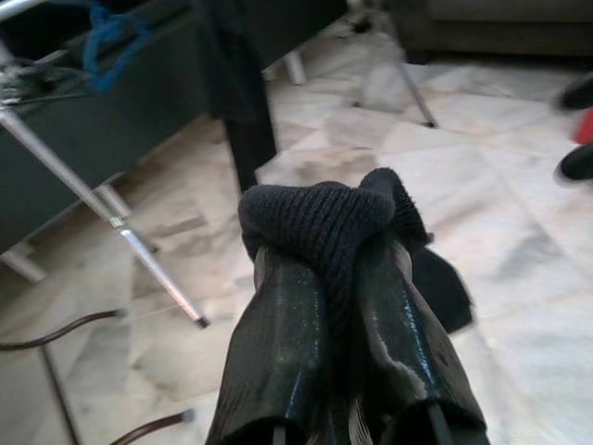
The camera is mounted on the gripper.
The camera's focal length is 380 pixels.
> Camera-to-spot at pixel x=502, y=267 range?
From the viewpoint of this photo, the spot at pixel x=502, y=267 is 36.1 in away.
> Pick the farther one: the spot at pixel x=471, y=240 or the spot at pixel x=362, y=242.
In terms of distance to the camera, between the spot at pixel x=471, y=240 and the spot at pixel x=362, y=242 the larger belongs to the spot at pixel x=471, y=240.
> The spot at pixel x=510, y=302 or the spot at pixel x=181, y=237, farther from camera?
Measured from the camera, the farther of the spot at pixel x=510, y=302 and the spot at pixel x=181, y=237 is the spot at pixel x=181, y=237.
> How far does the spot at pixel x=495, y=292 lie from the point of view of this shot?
In camera coordinates, the spot at pixel x=495, y=292 has a depth of 34.7 in.
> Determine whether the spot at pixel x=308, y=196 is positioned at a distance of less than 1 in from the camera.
No
